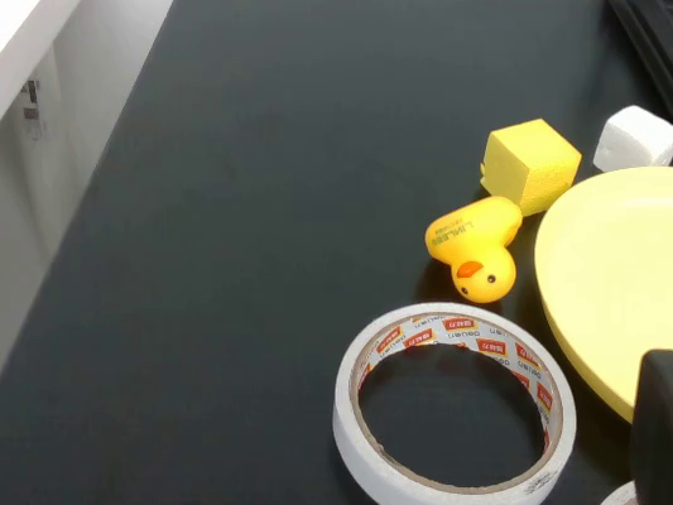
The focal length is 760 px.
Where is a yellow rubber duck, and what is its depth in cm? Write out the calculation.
Position in the image: (470, 239)
Edges: (464, 208), (502, 296)
Size in the image = sqrt((502 - 464)^2 + (296 - 208)^2) = 96 px
Physical size: about 4.5 cm
Distance from the camera = focal length * physical size / size in the image = 760 * 4.5 / 96 = 35.6 cm
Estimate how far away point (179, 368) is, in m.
0.30
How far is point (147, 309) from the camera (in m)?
0.32
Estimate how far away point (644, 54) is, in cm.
56.8
